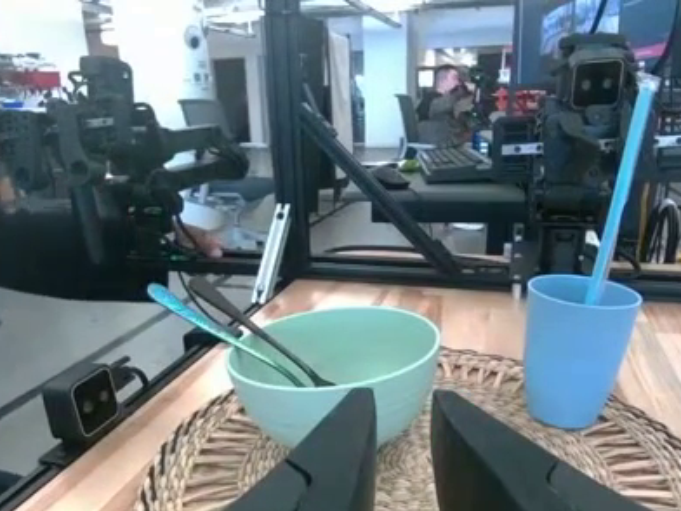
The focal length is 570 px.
**how far sideways is the spoon at (162, 296) from the tool tip
(in mm) A rough figure will do.**
152 millimeters left to line up with the spoon at (162, 296).

**distance from fingertips to the cup at (579, 332)? (in mm) A rough figure will do.**
316 millimeters in a straight line.

**i need the depth for the bowl at (370, 346)
(in mm) A rough figure will do.**
The bowl at (370, 346) sits about 455 millimeters away.

**If the hand keeps moving straight where it points, how far until the fingertips are level with the spoon at (162, 296)? (in mm) A rough figure will do.**
294 millimeters more.

